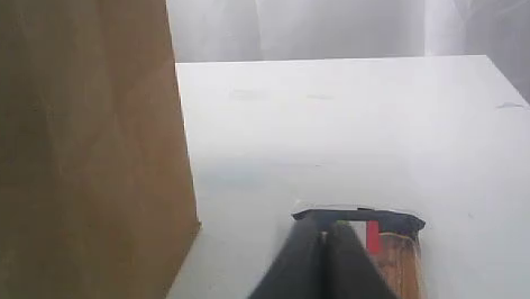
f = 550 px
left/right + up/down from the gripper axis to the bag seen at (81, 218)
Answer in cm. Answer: You'd move 10.9 centimeters to the left and 5.8 centimeters down.
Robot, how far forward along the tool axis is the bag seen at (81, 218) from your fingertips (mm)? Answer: Around 121 millimeters to go.
